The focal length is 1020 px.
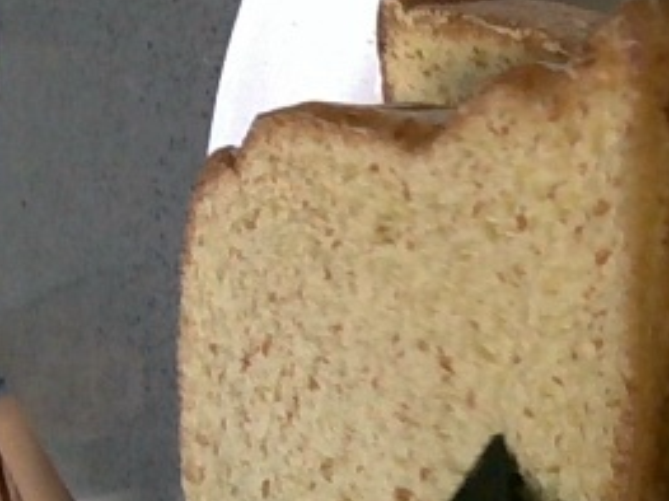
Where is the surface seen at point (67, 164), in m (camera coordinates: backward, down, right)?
(-0.506, -0.041, -0.124)

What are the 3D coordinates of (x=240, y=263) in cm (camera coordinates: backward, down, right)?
(-15.3, 0.2, -1.3)

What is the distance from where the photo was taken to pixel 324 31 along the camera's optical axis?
0.216m

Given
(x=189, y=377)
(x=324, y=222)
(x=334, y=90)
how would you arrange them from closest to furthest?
1. (x=324, y=222)
2. (x=189, y=377)
3. (x=334, y=90)

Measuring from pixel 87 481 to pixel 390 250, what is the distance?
16.87 inches

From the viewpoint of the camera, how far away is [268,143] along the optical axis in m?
0.141

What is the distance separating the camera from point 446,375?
10.1cm

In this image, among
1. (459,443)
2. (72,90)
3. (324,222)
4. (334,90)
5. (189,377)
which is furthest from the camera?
(72,90)

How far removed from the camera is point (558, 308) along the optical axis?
0.082 metres

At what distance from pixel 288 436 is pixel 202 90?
22.0 centimetres

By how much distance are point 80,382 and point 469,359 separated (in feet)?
1.434

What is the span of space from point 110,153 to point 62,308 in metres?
0.122

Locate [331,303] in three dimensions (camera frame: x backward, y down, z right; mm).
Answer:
(-127, 7, 0)

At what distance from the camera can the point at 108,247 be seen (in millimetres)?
454

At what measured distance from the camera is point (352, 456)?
0.124m

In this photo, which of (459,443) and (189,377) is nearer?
(459,443)

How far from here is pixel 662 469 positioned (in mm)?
74

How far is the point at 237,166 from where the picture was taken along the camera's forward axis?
0.153 meters

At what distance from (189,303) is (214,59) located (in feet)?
0.564

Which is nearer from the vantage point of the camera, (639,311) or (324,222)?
(639,311)

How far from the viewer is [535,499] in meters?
0.086
